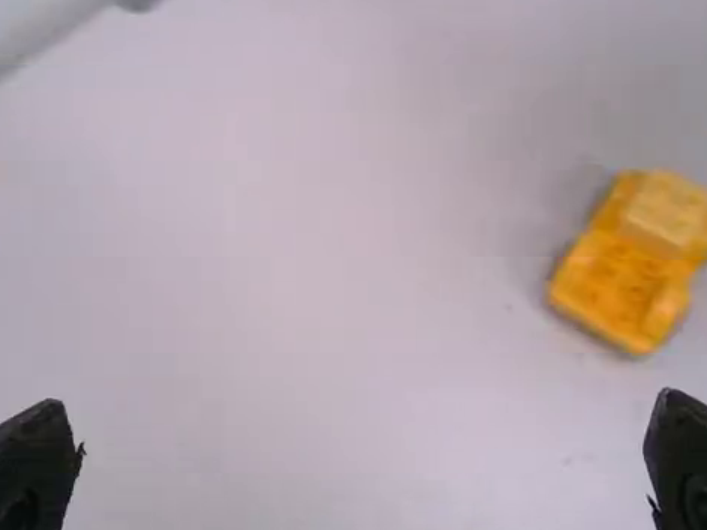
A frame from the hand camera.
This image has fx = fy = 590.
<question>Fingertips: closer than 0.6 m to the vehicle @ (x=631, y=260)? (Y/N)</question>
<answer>Y</answer>
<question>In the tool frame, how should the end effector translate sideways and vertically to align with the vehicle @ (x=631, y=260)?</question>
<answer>0.134 m to the right, 0.074 m down</answer>
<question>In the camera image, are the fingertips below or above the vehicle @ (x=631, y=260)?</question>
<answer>below</answer>
